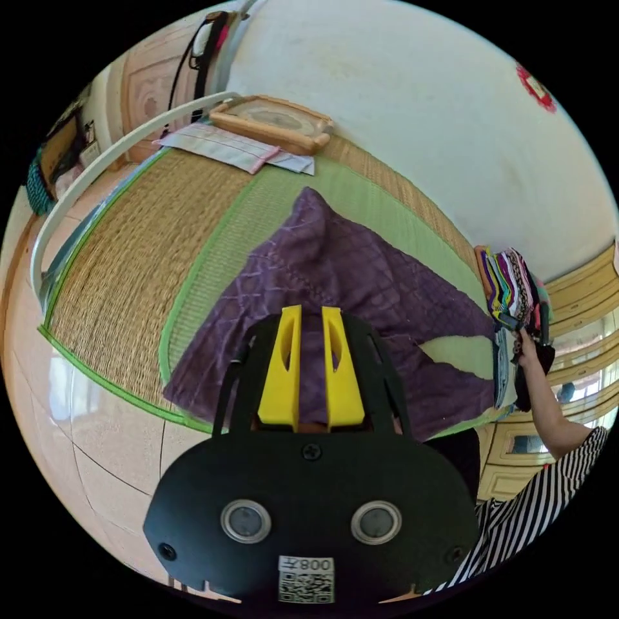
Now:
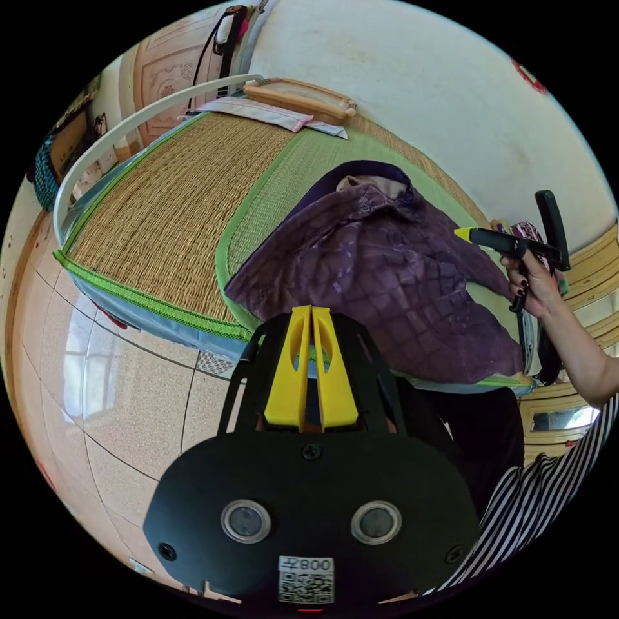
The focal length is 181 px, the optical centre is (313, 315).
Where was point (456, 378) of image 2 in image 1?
hidden
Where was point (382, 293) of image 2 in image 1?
[307, 384]
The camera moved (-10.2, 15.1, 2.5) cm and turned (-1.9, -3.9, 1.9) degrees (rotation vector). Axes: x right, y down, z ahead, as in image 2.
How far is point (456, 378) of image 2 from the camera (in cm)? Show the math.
In image 1: hidden, so can't triangulate
Depth ≈ 30.2 cm
